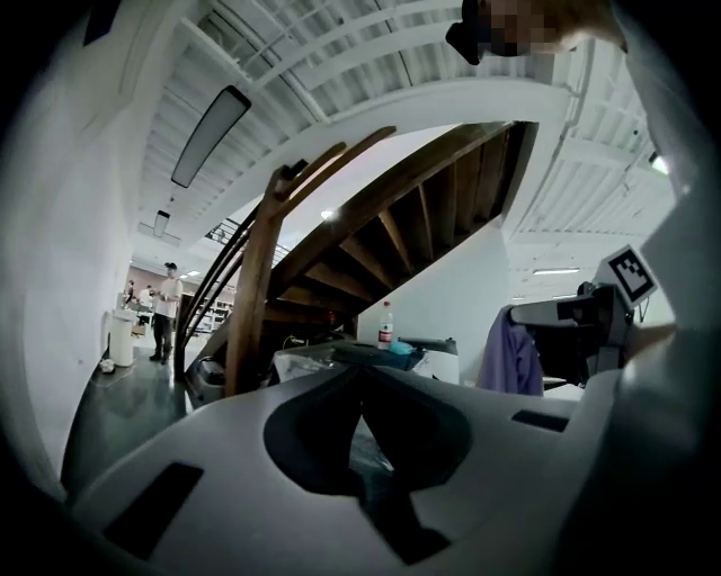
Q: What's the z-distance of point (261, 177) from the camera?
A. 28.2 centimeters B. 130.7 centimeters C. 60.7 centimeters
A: B. 130.7 centimeters
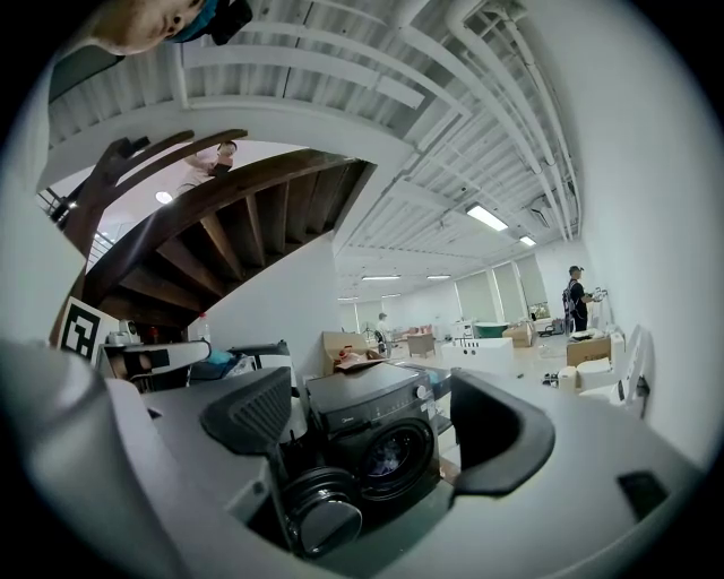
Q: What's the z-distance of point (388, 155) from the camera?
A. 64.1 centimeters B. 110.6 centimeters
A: B. 110.6 centimeters
